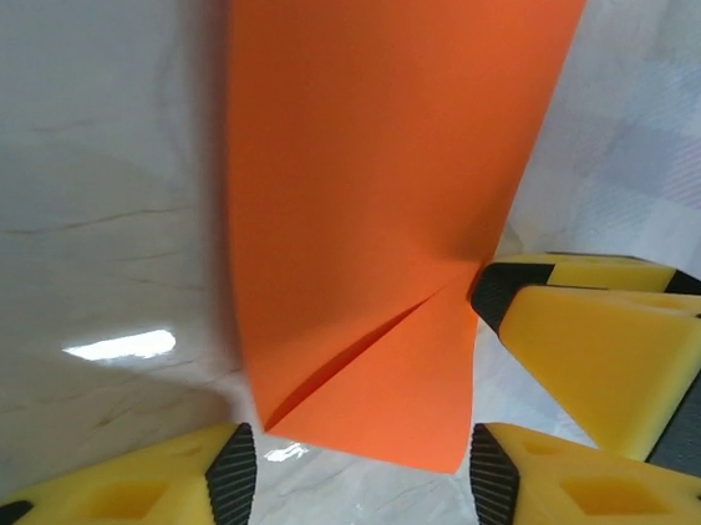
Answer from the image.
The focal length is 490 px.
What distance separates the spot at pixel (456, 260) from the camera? ~132 millimeters
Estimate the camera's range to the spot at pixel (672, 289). ~148 millimeters
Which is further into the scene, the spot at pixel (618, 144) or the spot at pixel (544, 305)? the spot at pixel (618, 144)
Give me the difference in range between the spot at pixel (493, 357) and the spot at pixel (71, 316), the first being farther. ~124 millimeters
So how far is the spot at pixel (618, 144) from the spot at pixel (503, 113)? ~110 millimeters
